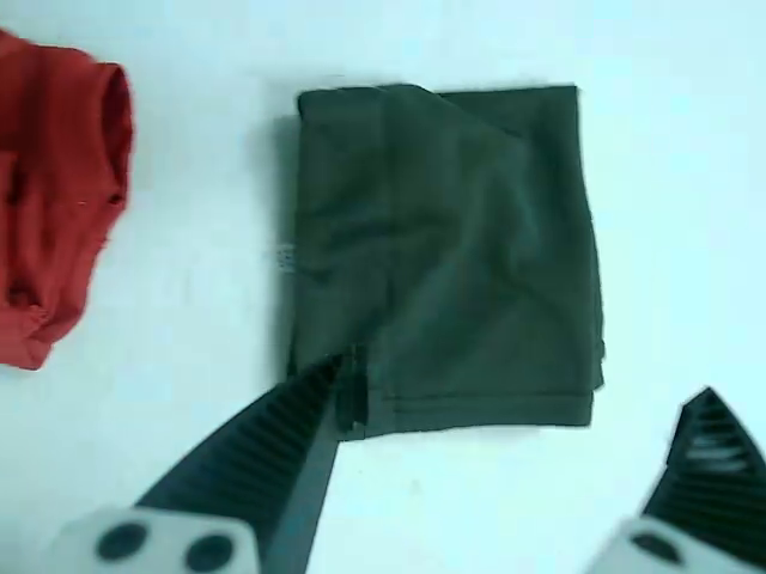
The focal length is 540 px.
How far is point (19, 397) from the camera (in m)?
0.23
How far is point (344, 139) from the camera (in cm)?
23.5
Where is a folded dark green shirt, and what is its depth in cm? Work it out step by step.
Pixel: (449, 251)
Opposite edges: (436, 94), (448, 427)
Apparent size = √((448 − 436)² + (427 − 94)²) = 333 px
Actual size ≈ 15.7 cm
Depth = focal length × actual size / apparent size = 540 × 15.7 / 333 = 25.5 cm
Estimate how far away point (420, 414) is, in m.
0.25
